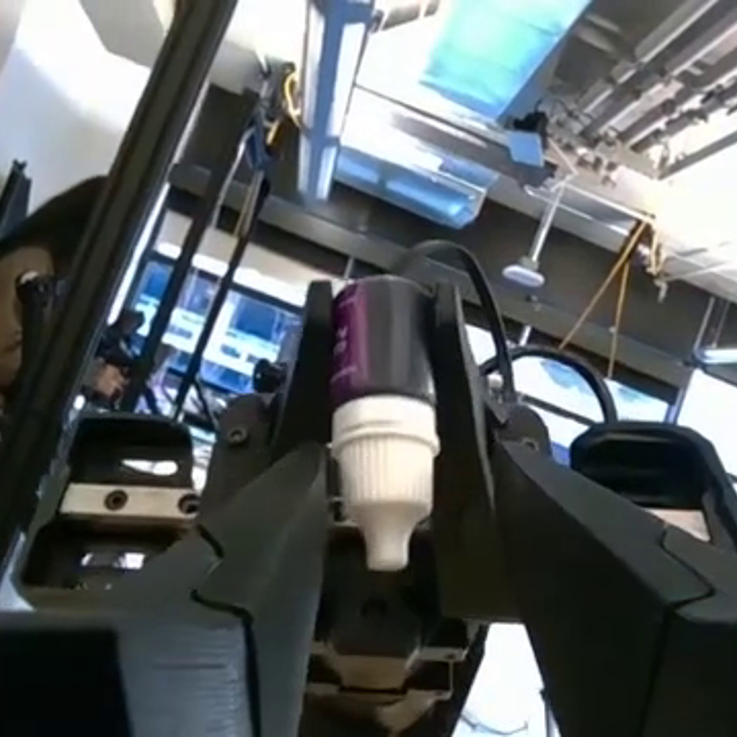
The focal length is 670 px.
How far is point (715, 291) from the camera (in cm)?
437.5
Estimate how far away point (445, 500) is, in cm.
13.1
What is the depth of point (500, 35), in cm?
284.0
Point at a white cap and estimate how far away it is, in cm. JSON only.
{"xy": [385, 426], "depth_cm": 10.8}
